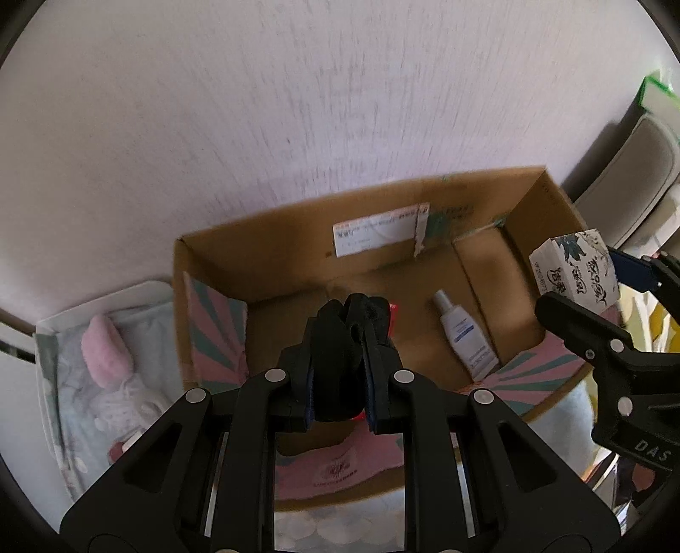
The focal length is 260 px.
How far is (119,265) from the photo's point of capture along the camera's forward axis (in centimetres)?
16.7

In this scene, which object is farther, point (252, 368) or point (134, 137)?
point (252, 368)

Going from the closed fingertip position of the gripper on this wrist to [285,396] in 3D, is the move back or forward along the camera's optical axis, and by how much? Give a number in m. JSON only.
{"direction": "back", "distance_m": 0.059}

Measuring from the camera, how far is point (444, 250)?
0.220 m

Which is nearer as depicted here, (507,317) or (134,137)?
(134,137)

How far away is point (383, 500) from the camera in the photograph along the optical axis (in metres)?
0.136

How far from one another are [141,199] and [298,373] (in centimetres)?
12.7

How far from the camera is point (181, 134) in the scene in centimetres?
8.0

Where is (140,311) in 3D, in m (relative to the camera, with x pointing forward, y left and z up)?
(0.195, 0.184, -0.029)

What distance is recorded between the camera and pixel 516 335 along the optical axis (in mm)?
182

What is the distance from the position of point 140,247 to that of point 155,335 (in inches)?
3.30

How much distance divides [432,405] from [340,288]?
150 millimetres

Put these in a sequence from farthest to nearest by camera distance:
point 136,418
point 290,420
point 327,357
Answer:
point 136,418 → point 327,357 → point 290,420

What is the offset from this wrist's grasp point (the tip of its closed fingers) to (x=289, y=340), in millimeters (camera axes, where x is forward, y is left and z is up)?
(61, 34, -10)

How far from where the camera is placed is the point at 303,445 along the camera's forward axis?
0.524 ft

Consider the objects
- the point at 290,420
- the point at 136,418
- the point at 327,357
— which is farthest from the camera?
the point at 136,418

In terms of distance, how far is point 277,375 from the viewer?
0.076 m

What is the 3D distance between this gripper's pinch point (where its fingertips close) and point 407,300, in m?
0.094

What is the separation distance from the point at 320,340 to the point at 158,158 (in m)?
0.109

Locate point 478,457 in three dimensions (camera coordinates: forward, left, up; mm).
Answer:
(48, -37, -46)

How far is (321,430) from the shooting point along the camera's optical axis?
0.538 ft

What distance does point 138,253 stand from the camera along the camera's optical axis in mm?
156

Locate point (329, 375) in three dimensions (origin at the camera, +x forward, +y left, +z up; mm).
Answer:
(87, 2, -33)

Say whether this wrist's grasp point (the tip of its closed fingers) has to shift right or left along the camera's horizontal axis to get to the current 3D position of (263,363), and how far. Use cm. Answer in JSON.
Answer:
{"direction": "left", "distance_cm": 5.4}

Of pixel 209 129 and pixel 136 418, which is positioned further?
pixel 136 418
